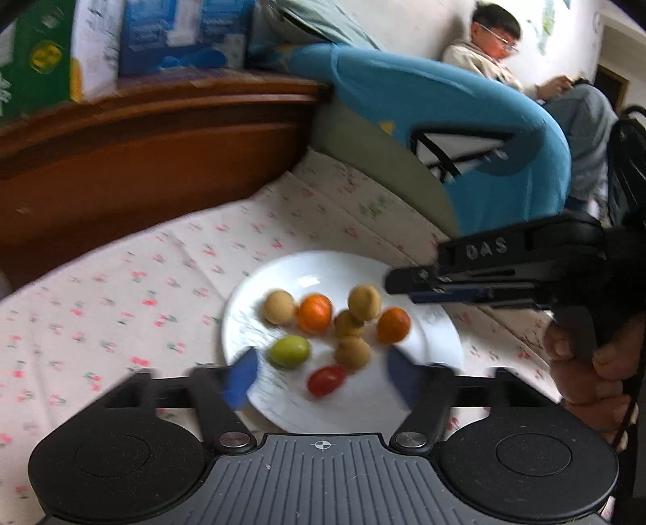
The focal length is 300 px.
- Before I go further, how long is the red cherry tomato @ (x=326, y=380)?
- Around 29 millimeters
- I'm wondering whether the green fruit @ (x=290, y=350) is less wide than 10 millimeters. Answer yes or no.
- No
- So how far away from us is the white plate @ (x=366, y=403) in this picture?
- Around 207 millimeters
